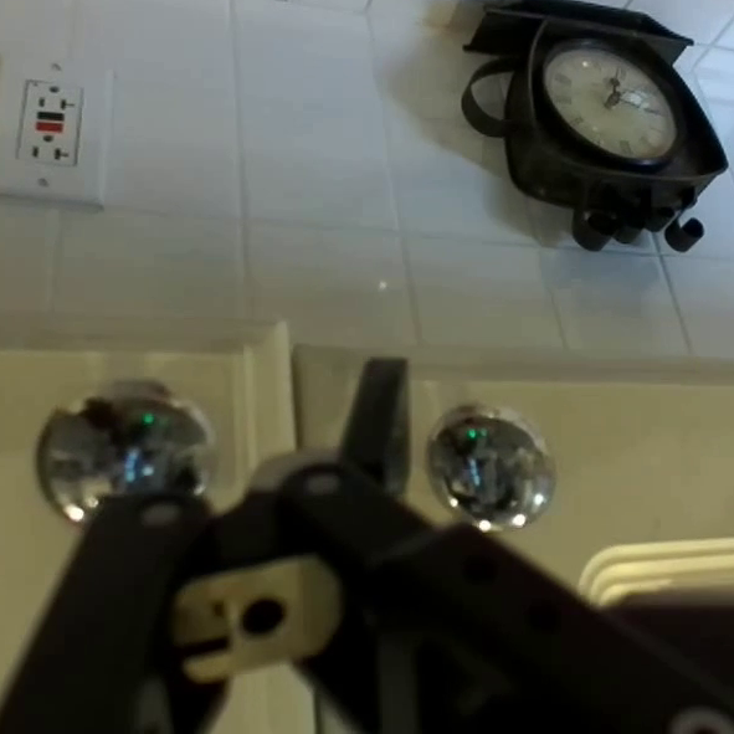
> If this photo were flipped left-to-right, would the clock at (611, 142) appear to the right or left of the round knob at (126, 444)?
left
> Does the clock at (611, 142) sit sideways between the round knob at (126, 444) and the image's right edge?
yes
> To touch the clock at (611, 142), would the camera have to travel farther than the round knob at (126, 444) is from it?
yes
